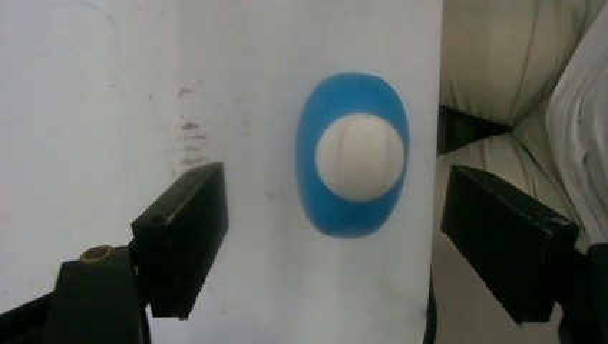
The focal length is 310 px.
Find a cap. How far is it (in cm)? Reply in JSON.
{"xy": [360, 155], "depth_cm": 11.4}
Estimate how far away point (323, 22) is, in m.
0.281
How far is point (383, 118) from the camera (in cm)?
11.7
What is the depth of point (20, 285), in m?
0.345
